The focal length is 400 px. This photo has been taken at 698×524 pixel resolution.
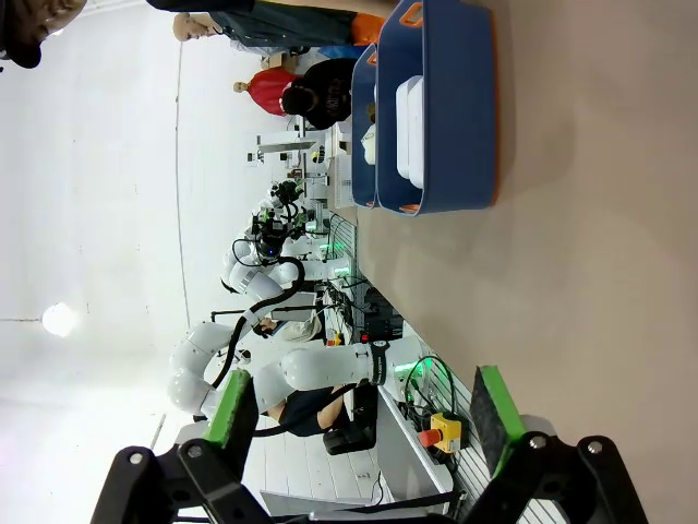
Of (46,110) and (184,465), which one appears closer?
(184,465)

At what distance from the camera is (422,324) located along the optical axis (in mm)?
694

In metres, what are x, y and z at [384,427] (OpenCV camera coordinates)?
(0.123, 0.558, 1.322)

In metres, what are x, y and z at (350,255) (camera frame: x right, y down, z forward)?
(0.005, -0.078, 2.255)

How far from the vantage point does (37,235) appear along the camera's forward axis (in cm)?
384.2

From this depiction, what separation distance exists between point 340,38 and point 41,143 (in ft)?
13.88

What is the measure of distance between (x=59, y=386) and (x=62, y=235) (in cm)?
193.8

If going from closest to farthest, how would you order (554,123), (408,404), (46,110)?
(554,123) → (408,404) → (46,110)

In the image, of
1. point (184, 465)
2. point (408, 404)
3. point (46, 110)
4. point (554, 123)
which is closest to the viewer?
point (184, 465)

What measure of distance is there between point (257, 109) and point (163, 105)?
1.15 metres

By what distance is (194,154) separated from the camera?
4.21 m

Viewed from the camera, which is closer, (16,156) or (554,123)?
(554,123)

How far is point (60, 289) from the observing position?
13.298 ft

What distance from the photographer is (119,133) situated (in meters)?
3.90

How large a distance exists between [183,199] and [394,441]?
396.9 cm

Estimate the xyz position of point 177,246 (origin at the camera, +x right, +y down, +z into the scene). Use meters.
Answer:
(-2.043, -0.279, 4.375)

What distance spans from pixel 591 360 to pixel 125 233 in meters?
4.87

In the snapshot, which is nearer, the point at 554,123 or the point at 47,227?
the point at 554,123

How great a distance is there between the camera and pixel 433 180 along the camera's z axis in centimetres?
40.5

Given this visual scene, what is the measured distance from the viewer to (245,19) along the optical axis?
1.59 meters

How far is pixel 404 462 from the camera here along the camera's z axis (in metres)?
1.10

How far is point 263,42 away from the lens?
1.76m

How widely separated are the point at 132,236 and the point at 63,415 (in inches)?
90.16
